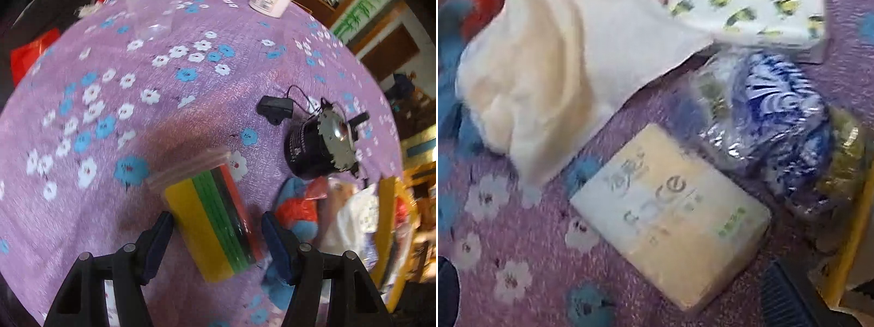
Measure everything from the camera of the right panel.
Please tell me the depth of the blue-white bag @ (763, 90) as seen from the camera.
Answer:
7.1 inches
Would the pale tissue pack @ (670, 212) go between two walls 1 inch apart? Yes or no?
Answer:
No
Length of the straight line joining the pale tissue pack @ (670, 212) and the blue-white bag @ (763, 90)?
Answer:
2.3 inches
